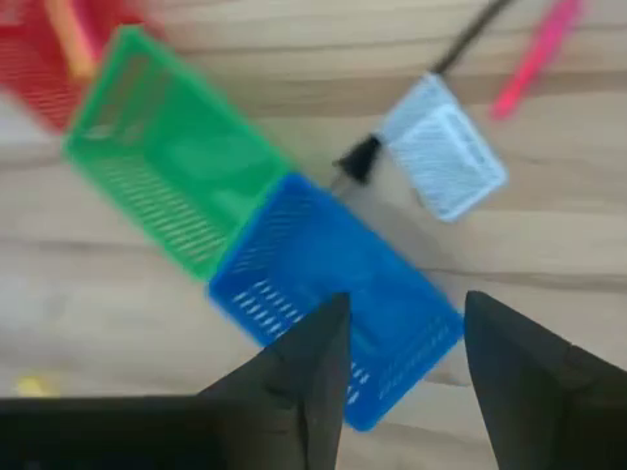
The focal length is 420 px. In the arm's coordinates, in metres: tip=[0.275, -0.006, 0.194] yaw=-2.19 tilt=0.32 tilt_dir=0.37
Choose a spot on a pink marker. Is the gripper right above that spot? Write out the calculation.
Pink marker: at (534, 55)
Spot straight below the gripper: (462, 212)
Gap right in the image: about 0.044 m
Gap up in the image: about 0.106 m
Image right, in the arm's axes = (cos(yaw), sin(yaw)) = (cos(-2.19), sin(-2.19)) = (-0.580, -0.814)
Image up, in the arm's axes = (-sin(yaw), cos(yaw)) = (0.814, -0.580)
Move = gap right * image right + gap up * image up = 0.044 * (-0.580, -0.814) + 0.106 * (0.814, -0.580) = (0.061, -0.097) m
Goal = tip + move = (0.275, -0.006) + (0.061, -0.097) = (0.336, -0.103) m
Distance to move = sqrt(0.061^2 + (-0.097)^2) = 0.115 m
Lined up (within 0.02 m)? 0.115 >= 0.02, so no
